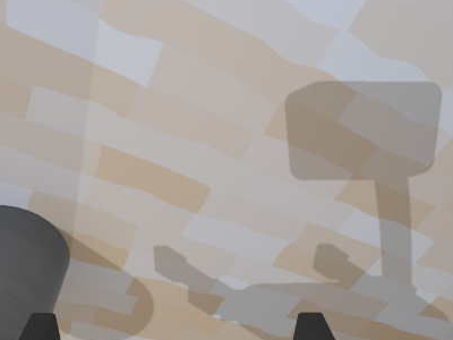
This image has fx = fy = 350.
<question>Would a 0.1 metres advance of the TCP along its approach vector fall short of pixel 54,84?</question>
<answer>No</answer>
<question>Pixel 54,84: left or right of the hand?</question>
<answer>Left</answer>
